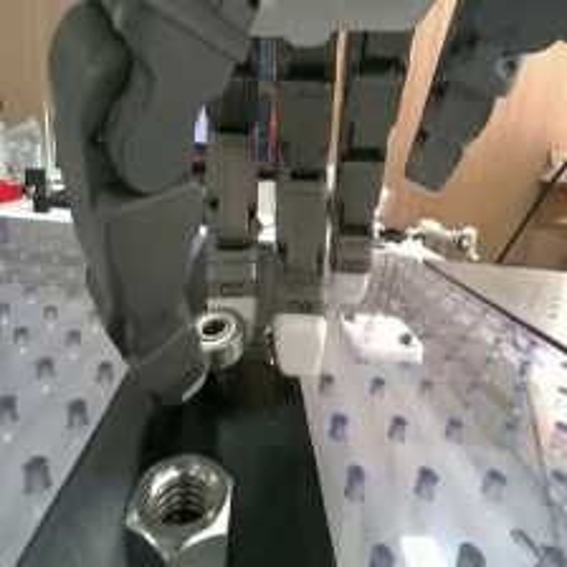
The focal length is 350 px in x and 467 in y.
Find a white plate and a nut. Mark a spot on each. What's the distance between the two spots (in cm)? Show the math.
White plate: at (383, 340), depth ≈ 18.6 cm
Nut: at (180, 504), depth ≈ 7.2 cm
Difference in the image plane ≈ 7.5 cm
Depth difference = 18.6 - 7.2 = 11.4 cm
Total distance = sqrt(difference in the image plane^2 + depth difference^2) = sqrt(7.5^2 + 11.4^2) = 13.6 cm
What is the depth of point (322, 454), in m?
0.12
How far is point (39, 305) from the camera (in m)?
0.20
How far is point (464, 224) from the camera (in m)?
2.80
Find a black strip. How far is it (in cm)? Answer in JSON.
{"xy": [272, 474], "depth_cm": 9.9}
